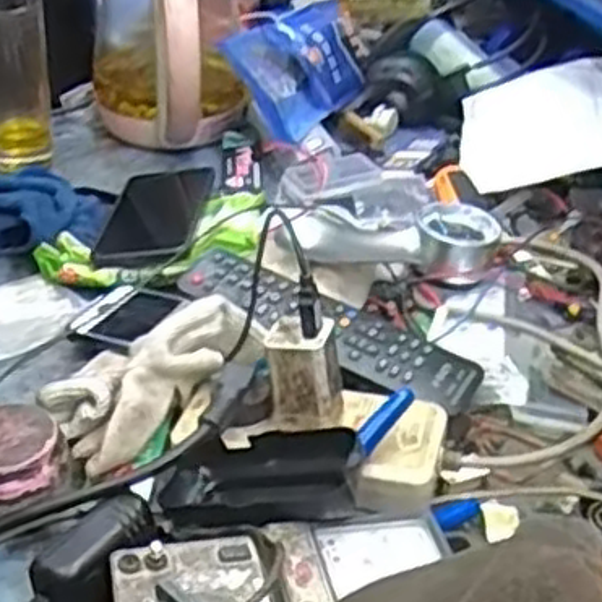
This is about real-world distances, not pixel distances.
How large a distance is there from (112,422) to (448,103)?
58.9cm

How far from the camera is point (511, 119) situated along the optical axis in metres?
0.970

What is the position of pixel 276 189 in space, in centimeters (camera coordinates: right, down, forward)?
(-2.3, -10.1, 92.5)

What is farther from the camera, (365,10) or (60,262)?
(365,10)

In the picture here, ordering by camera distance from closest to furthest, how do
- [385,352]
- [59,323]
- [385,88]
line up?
[385,352], [59,323], [385,88]

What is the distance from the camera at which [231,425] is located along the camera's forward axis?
56.3cm

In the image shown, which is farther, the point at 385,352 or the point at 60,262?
the point at 60,262

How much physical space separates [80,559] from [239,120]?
25.06 inches

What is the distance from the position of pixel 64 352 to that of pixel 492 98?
0.520m

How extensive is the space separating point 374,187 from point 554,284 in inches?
7.30

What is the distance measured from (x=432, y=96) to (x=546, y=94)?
11.7cm

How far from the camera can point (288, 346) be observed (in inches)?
21.68

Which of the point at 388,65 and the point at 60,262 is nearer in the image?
the point at 60,262

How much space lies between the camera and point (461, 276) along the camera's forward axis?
73.7cm

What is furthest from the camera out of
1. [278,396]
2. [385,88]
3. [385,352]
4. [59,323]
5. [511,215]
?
[385,88]

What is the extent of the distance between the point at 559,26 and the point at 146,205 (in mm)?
443

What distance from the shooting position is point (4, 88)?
98.5 centimetres

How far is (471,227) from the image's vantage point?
29.05 inches

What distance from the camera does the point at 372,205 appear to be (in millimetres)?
845

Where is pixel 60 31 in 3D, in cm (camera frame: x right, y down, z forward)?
(-28.1, -31.6, 117.2)

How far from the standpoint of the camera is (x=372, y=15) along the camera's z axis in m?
1.156

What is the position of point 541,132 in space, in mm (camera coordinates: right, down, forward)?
(212, -150, 938)

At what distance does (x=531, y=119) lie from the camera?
0.956 m
